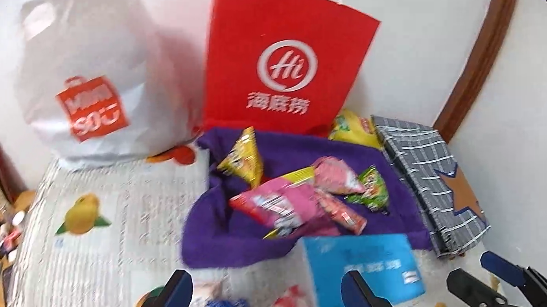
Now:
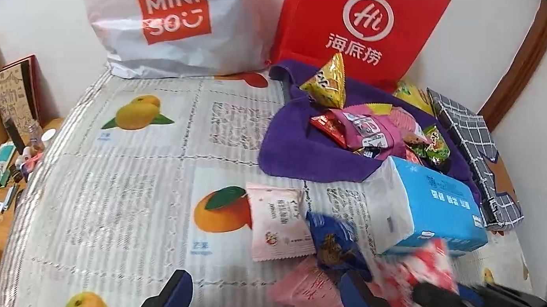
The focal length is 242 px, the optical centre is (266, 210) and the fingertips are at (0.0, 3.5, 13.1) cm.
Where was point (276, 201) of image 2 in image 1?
[194, 299]
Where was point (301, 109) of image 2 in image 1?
[212, 201]
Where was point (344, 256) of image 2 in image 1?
out of view
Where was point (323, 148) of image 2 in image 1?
[235, 240]
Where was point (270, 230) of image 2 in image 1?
out of view
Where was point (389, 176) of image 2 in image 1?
[300, 259]
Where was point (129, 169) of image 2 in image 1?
[83, 275]
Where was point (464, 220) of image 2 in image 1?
[390, 282]
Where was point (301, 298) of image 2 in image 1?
out of view
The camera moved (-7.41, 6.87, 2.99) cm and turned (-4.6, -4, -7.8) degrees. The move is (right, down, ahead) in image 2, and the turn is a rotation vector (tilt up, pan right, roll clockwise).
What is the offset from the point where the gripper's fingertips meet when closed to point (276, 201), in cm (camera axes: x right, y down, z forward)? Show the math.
Match in image 1: (194, 299)
Lens distortion: too large to triangulate
Depth by eye ≈ 20.1 cm
Right of the camera = (x − centre x) × depth ÷ focal length = (276 − 266) × 20.1 ÷ 242 = 0.8 cm
Down from the camera = (y − centre y) × depth ÷ focal length = (201 − 210) × 20.1 ÷ 242 = -0.7 cm
From the fingertips = (right, down, depth) − fingertips = (0.8, -0.7, 20.1) − (0.0, 3.5, 13.1) = (0.8, -4.2, 7.0) cm
Is that point where the fingertips would close? no
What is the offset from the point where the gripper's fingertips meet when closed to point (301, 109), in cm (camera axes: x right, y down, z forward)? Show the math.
Match in image 1: (212, 201)
Lens distortion: small
With the camera's turn undone = (212, 201) rotated by (4.6, 4, 7.8) degrees = (232, 176)
Shift in x = 232 − 301 = -69 px
Pixels from centre = 232 − 266 = -34 px
Depth = (focal length × move right − pixels from centre × move ahead) ÷ shift = (242 × (-7.41) − (-34) × 2.99) ÷ (-69) = (-1793.22 − (-101.66)) ÷ (-69) = -1691.56 ÷ (-69) = 24.5 cm
Right of the camera ≈ 3.7 cm
Down from the camera ≈ -11.0 cm
From the fingertips = (right, down, depth) − fingertips = (3.7, -11.0, 24.5) − (0.0, 3.5, 13.1) = (3.7, -14.5, 11.4) cm
Is that point where the fingertips would close? no
